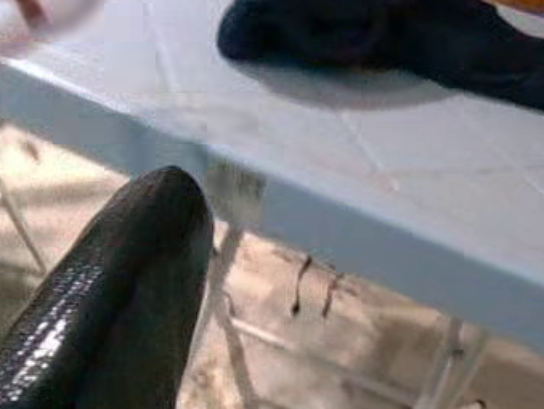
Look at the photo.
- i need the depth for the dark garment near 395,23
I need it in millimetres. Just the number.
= 476
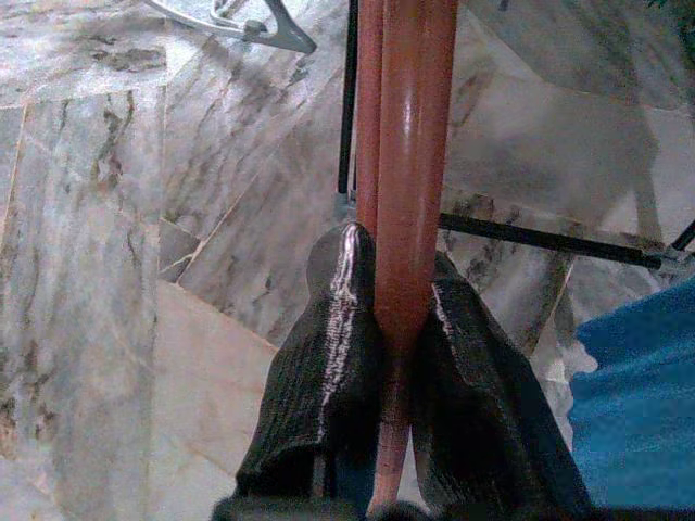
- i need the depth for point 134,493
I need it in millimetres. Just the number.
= 654
